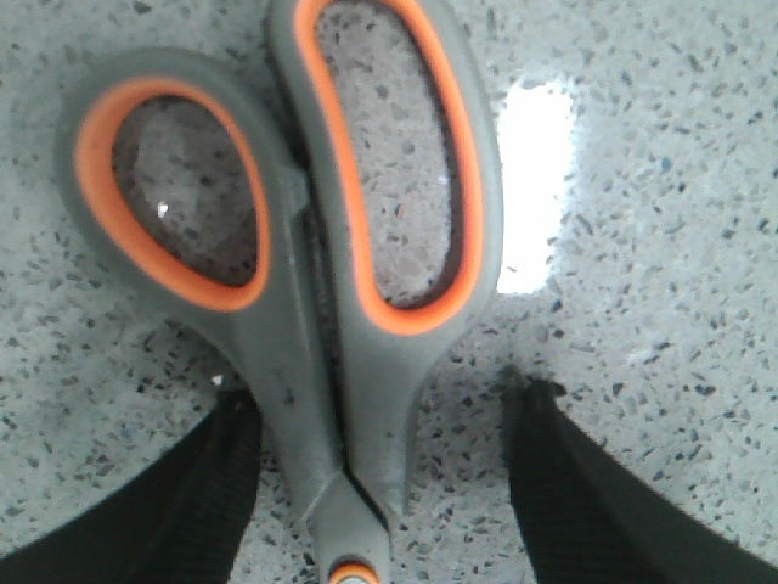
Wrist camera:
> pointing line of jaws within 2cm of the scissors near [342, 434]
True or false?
True.
